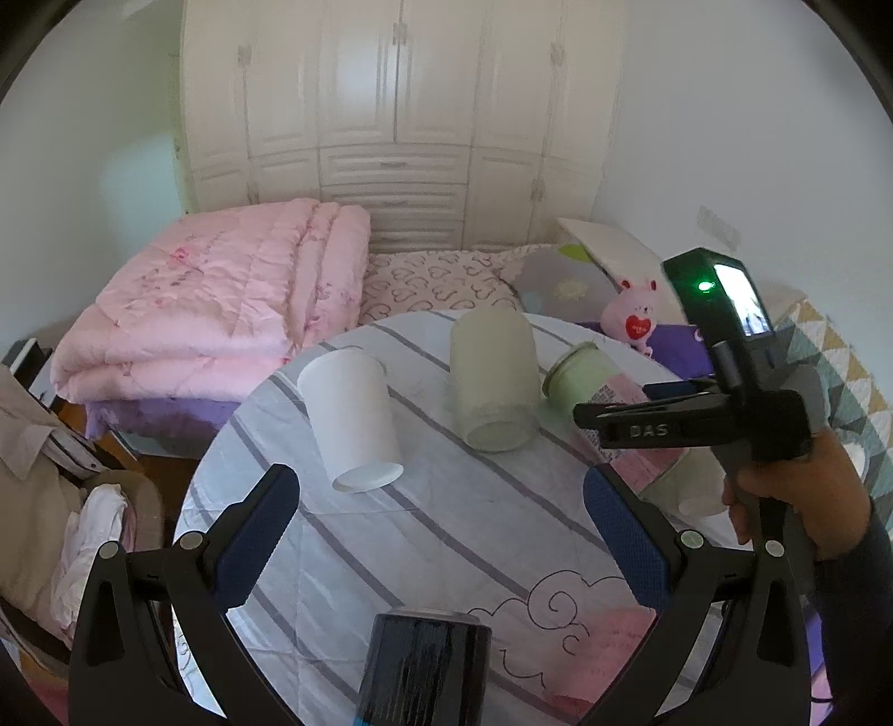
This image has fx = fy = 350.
Of the two, the frosted cup @ (494, 380) and the round table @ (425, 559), the farther is the frosted cup.
To fit around the frosted cup @ (494, 380), the fingers should spread 7cm.
In reality, the white paper cup @ (355, 416) is 6cm wide.
In the real world, the longest dimension of the white paper cup @ (355, 416) is about 10cm.
The estimated length of the frosted cup @ (494, 380) is 12cm.
In the real scene, the frosted cup @ (494, 380) and the white paper cup @ (355, 416) are separated by 10cm, point to point.
